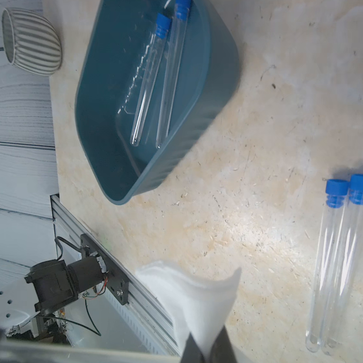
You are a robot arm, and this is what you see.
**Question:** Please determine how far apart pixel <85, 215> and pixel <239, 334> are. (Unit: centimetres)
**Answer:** That's roughly 43.2 centimetres.

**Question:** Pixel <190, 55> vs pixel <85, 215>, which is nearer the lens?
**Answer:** pixel <190, 55>

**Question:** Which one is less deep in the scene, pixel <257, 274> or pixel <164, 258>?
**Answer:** That's pixel <257, 274>.

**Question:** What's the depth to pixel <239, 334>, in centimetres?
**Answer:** About 26.1 centimetres.

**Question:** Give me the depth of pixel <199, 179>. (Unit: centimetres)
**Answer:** The camera is 27.4 centimetres from pixel <199, 179>.

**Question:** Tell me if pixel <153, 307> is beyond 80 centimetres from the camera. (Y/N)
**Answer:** N

